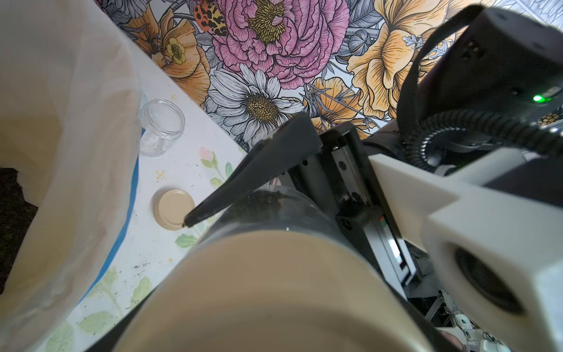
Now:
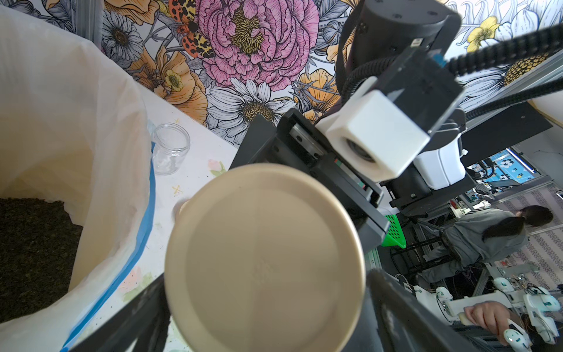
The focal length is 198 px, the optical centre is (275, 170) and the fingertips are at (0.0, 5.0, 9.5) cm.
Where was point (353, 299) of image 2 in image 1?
out of view
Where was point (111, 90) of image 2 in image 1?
[98, 53]
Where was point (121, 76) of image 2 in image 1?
[114, 38]
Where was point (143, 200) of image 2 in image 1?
[120, 217]
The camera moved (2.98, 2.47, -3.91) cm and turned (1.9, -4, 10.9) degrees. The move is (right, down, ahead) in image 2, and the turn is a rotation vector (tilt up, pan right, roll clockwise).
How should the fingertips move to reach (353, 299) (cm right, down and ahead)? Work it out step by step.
In image 1: out of view, so can't triangulate
Depth by eye ~ 7.6 cm
Right of the camera ~ 3.0 cm
Down from the camera ~ 4.7 cm
From the fingertips = (right, down, depth) - fingertips = (3.0, 4.7, 7.6) - (0.0, 5.0, 9.5) = (3.0, -0.3, -1.9) cm
Between the fingers? maybe
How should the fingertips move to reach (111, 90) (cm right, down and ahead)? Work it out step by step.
In image 1: (98, 53)
Lens distortion: small
With the camera's turn undone = (98, 53) rotated by (-1.9, 4, -10.9) degrees = (107, 100)
Shift in y = 100 - 90 = 10 px
Pixels from centre = 100 - 170 = -70 px
Depth = (focal length * move down - pixels from centre * move ahead) / shift = (198 * 2.47 - (-70) * (-3.91)) / 10 = (489.06 - 273.7) / 10 = 215.36 / 10 = 21.5 cm
Right of the camera ~ -17.8 cm
Down from the camera ~ -8.1 cm
From the fingertips = (right, down, depth) - fingertips = (-17.8, -8.1, 21.5) - (0.0, 5.0, 9.5) = (-17.8, -13.1, 12.0) cm
Between the fingers? no
